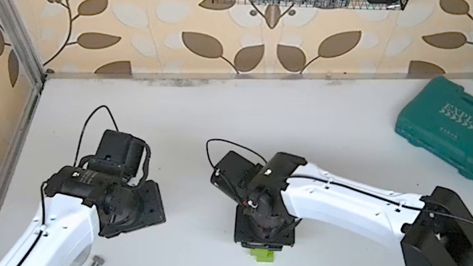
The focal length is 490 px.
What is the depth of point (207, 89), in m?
1.22
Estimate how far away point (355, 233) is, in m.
0.59
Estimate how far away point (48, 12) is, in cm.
112.4
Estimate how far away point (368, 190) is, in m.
0.59
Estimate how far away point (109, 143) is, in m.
0.66
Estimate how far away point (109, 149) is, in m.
0.66
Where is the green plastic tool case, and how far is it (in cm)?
(469, 135), 105.1 cm
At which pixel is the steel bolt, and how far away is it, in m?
(95, 261), 0.915 m
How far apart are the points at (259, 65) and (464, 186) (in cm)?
55.2
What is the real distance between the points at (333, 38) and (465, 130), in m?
0.36
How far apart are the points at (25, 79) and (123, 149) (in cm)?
71.1
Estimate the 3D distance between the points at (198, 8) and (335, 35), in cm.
33.1
